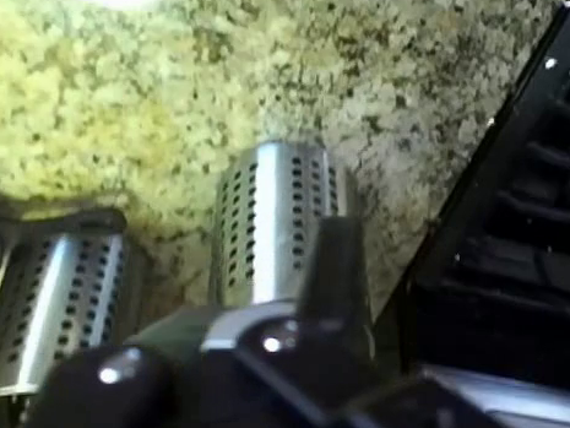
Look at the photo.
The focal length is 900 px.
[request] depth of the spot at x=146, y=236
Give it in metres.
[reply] 0.850 m
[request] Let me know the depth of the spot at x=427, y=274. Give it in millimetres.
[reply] 867 mm
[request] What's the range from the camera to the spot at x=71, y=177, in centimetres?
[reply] 80.3 cm
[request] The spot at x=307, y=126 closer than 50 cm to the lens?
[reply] No
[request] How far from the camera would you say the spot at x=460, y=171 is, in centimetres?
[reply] 78.4 cm
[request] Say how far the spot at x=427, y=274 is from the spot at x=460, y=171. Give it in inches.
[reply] 5.1 in
